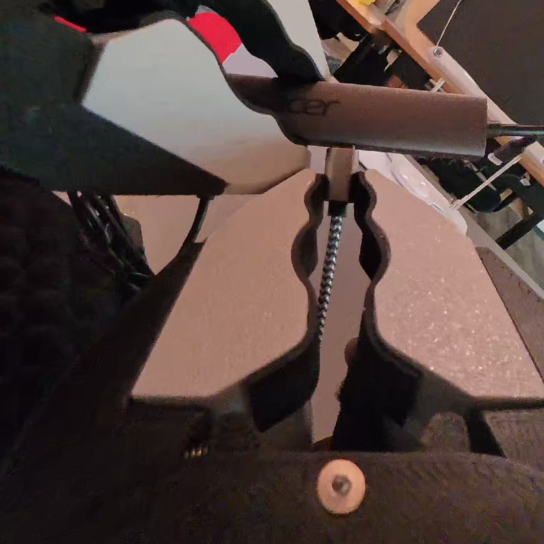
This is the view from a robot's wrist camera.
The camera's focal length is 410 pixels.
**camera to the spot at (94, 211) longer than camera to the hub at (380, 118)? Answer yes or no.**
Yes.

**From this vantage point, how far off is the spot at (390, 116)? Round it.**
About 5 inches.

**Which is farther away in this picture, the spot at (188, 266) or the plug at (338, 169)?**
The plug at (338, 169).

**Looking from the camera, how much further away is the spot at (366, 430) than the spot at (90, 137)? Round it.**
About 7 inches.

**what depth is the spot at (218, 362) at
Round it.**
About 3 inches.

